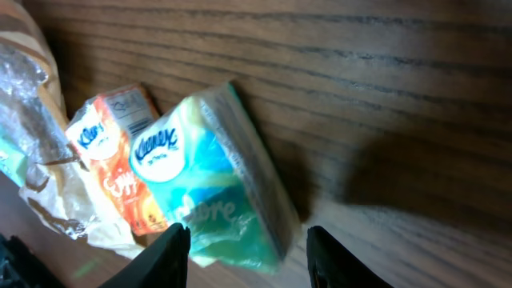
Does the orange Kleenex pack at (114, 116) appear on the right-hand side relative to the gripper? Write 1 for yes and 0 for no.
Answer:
0
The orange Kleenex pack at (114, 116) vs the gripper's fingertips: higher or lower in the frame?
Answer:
The orange Kleenex pack at (114, 116) is higher in the frame.
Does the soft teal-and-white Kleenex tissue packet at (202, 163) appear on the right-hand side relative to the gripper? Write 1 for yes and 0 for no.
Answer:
0
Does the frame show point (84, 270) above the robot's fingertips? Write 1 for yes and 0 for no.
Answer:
0.
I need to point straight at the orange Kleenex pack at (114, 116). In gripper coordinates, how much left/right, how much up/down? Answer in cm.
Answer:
Go 6.6 cm to the left and 3.2 cm up.
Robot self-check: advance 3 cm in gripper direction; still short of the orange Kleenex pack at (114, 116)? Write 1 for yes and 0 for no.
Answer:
1
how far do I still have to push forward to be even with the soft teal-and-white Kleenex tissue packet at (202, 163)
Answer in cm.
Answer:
Looks like 0.9 cm.
